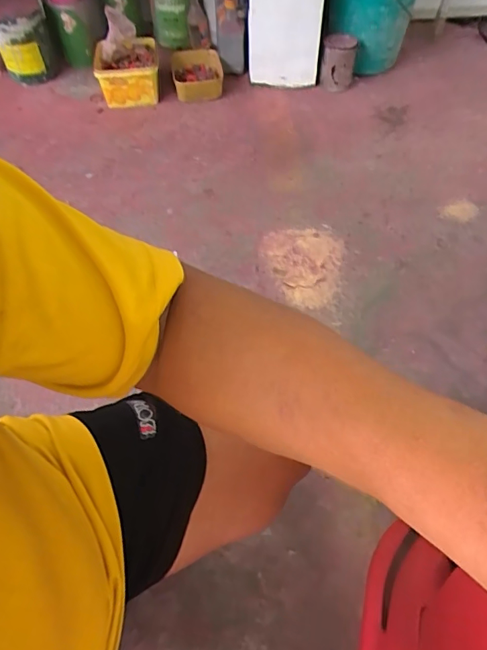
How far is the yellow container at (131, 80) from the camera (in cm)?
160.4
